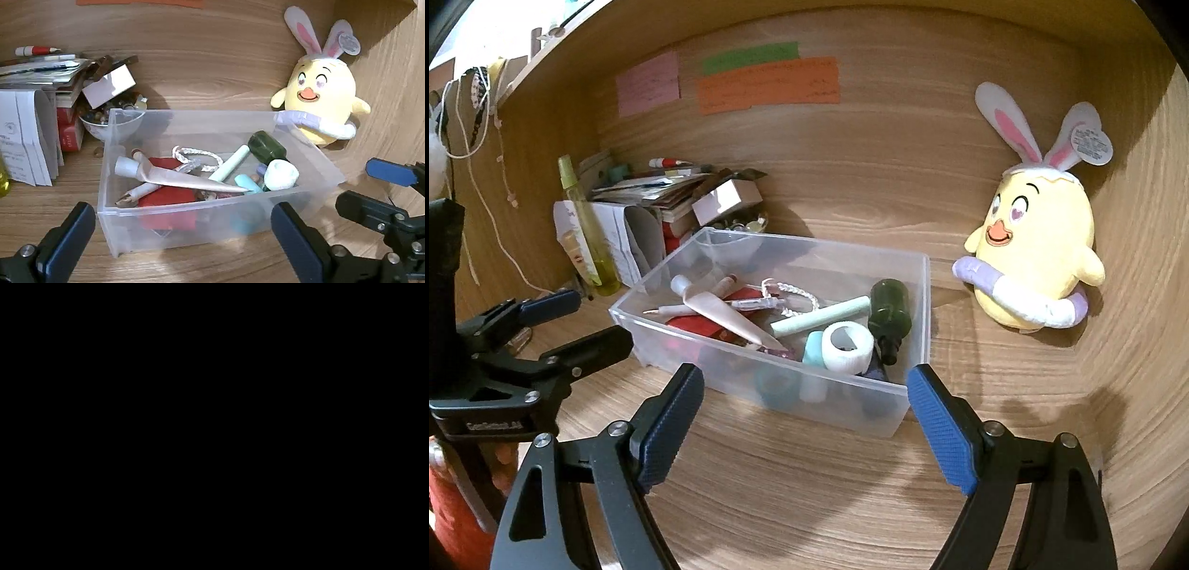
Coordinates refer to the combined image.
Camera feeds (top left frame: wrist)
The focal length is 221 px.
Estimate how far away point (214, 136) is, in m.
0.330
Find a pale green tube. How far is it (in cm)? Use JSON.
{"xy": [229, 167], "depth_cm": 29.8}
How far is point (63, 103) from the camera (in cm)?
25.6
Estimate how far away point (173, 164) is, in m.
0.300
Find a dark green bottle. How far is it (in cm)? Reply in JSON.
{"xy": [266, 149], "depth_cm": 30.7}
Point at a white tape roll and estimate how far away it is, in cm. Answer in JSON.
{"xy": [283, 174], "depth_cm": 23.8}
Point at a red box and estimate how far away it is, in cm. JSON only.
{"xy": [170, 197], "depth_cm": 21.4}
